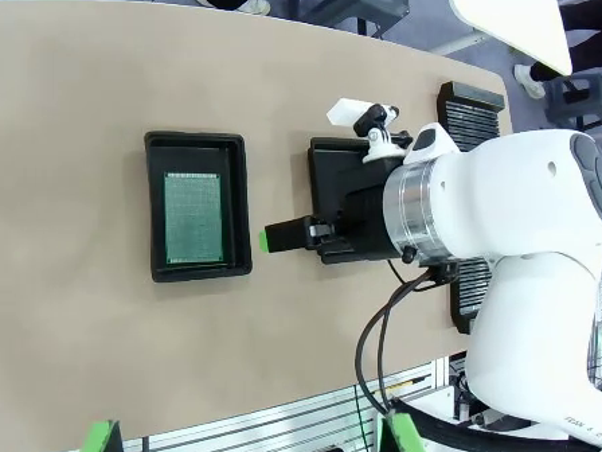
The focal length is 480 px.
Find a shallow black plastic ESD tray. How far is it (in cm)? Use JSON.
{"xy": [184, 152], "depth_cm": 63.1}
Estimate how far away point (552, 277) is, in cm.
29.5
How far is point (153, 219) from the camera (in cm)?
58.6
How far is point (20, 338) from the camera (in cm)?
54.5
